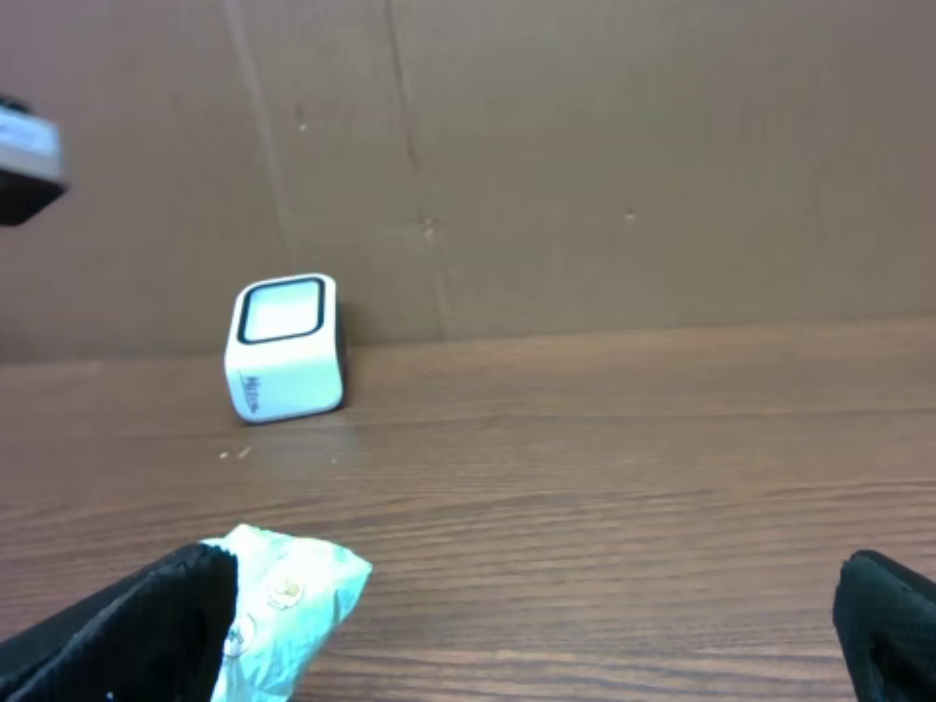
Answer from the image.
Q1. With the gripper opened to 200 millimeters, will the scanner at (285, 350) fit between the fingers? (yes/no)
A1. Yes

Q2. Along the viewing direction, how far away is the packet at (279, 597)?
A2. 197 millimeters

